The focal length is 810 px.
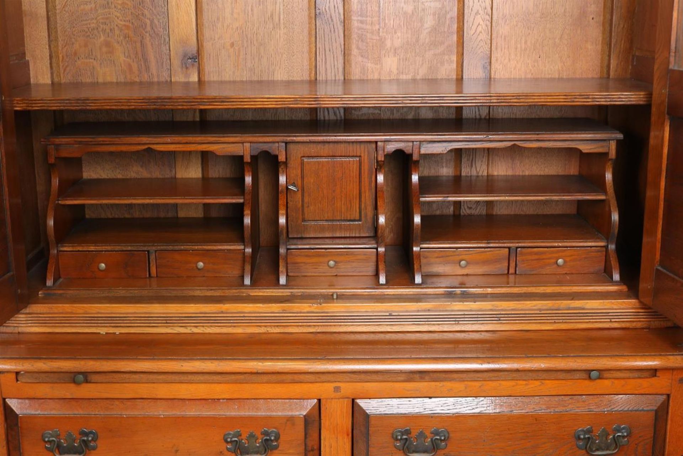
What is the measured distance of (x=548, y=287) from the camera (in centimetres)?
251

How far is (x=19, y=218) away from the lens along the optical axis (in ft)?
7.93

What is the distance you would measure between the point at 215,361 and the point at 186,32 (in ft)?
3.90

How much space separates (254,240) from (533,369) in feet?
3.23

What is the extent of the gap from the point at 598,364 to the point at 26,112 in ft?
6.59

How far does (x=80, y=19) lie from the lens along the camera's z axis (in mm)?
2793

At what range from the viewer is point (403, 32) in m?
2.83

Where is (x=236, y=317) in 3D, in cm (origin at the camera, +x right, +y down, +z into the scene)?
(-32, 27, 246)

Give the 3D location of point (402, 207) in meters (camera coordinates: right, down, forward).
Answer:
(0.22, -0.07, 2.90)

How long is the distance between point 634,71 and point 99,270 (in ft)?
6.29

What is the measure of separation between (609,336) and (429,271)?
58cm

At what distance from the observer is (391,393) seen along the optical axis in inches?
90.5

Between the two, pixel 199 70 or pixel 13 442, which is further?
pixel 199 70

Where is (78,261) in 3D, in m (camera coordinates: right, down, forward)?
(-0.85, 0.11, 2.61)

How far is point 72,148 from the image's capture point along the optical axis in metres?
2.49

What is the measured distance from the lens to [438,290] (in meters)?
2.50

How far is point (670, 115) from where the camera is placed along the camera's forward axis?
2.22m

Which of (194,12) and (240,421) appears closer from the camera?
(240,421)

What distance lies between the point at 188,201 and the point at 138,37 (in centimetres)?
68

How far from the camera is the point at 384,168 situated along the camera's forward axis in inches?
110
